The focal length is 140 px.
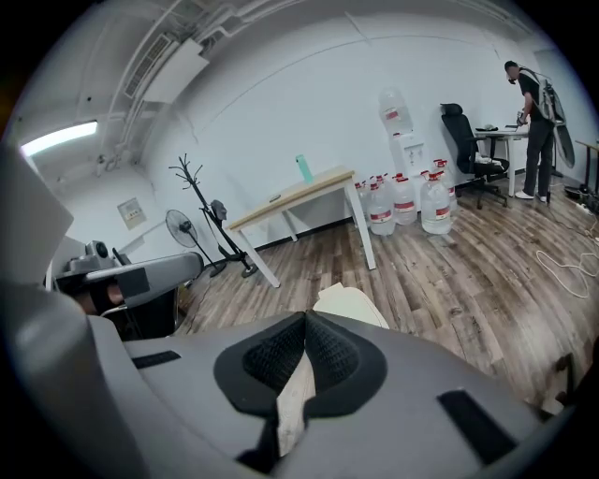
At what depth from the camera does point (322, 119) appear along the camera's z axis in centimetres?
150.7

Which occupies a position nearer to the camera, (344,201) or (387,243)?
(387,243)

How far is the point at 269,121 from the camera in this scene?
1.63m

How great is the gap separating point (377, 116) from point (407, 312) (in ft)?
7.03

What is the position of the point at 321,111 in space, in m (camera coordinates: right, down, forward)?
(0.291, -1.668, 1.456)

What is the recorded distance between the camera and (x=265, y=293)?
1566 mm

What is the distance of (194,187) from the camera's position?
1.69 m

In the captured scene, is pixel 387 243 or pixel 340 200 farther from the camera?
pixel 340 200

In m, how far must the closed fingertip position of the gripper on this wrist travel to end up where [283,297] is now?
1.38

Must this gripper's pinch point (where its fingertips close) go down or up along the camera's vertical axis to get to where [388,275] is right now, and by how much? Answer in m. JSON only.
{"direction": "down", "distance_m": 0.224}

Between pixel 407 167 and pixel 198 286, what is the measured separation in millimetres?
4125

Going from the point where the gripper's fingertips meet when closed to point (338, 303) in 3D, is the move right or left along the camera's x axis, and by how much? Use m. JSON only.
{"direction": "right", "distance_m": 0.169}

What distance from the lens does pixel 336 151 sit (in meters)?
1.68

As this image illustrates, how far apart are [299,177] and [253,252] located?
1.28 meters

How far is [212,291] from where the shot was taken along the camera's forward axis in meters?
2.19

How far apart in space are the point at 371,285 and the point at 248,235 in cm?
232.7

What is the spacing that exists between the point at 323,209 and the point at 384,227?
96.1cm

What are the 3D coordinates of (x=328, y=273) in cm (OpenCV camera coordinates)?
(30.1, 32.5, 138.9)

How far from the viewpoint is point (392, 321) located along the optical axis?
0.72m

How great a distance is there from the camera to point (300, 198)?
0.94 metres

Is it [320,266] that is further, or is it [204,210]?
[204,210]

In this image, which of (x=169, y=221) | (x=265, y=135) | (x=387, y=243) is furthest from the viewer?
(x=169, y=221)

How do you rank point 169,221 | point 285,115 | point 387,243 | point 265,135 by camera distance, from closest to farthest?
point 387,243, point 285,115, point 265,135, point 169,221

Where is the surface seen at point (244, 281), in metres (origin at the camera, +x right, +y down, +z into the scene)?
(-0.812, 0.601, 2.030)

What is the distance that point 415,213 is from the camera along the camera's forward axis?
138.3 cm

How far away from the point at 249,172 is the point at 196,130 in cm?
137.7

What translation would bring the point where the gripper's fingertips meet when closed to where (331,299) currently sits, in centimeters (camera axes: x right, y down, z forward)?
(14.8, 19.8, 47.2)
